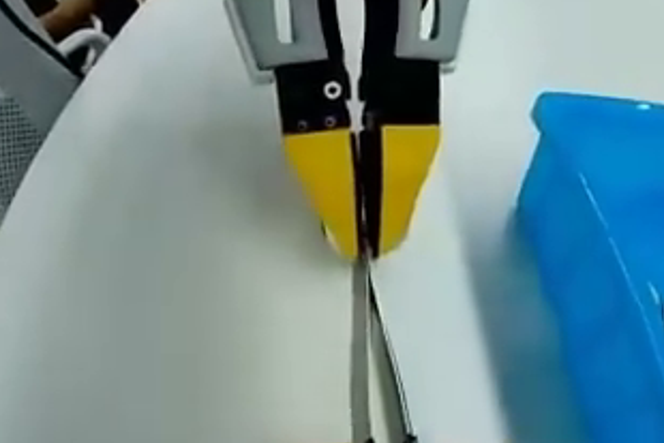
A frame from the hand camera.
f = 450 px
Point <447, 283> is 0.0 inches above the table.
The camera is 5.4 inches above the table.
